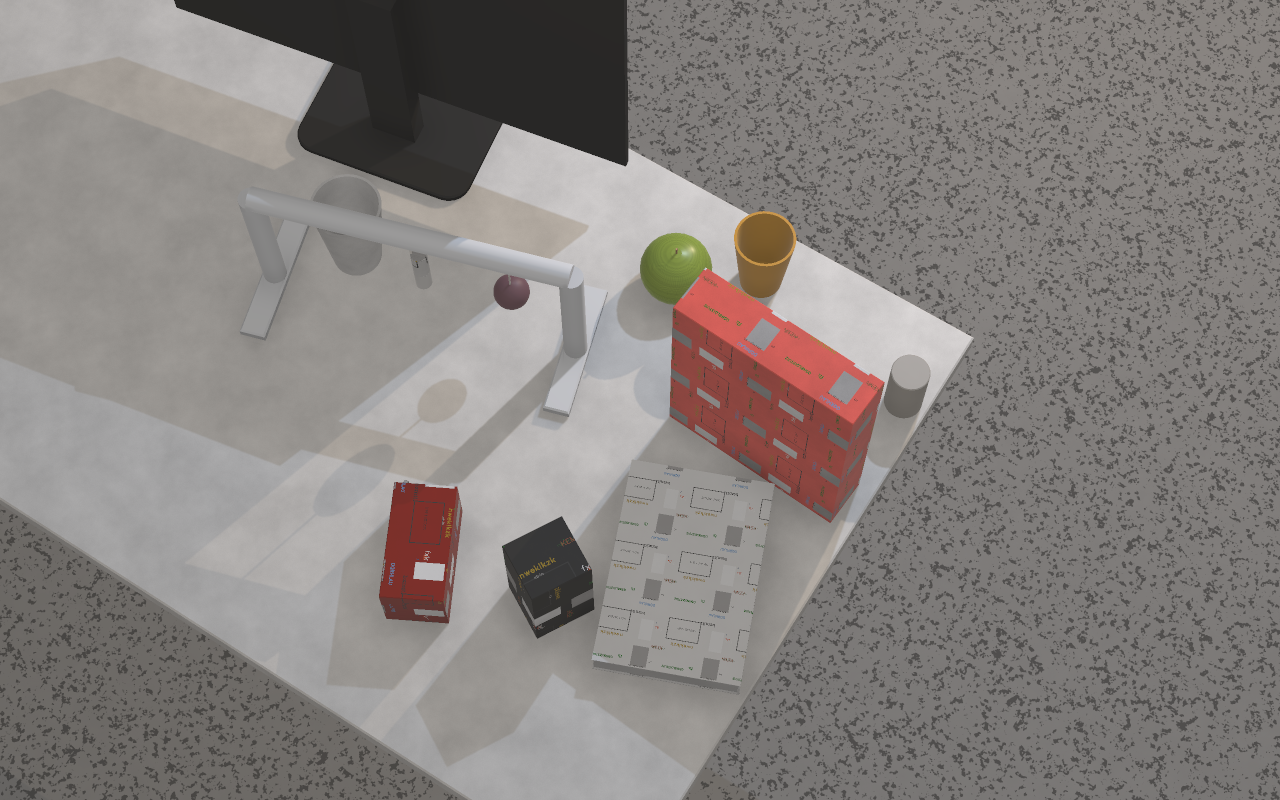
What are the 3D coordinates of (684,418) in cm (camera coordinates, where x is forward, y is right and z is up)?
(234.2, 4.9, -2.0)

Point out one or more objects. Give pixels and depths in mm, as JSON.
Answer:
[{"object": "cylinder", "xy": [907, 386], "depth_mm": 2296}, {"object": "box", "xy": [421, 552], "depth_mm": 2223}]

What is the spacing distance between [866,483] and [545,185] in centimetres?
52.1

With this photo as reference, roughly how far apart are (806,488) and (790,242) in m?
0.285

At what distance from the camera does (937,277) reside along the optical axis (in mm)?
3234

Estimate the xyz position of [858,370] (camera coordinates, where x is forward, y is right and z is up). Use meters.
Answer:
(2.090, 0.215, 0.029)

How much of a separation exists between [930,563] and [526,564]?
1.038 m

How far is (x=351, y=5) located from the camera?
7.460 feet

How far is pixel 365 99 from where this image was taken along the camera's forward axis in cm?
252.3

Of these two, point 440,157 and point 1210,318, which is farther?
point 1210,318

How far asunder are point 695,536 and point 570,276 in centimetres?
31.0

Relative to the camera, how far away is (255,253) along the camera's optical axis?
2.450 metres

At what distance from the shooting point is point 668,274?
2.361 m

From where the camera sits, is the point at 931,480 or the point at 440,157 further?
the point at 931,480

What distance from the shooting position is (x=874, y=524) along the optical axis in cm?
307.1

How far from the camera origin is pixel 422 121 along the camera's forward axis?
249.7 cm

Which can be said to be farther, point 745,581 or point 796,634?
point 796,634

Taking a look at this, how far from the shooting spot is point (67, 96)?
2537 millimetres
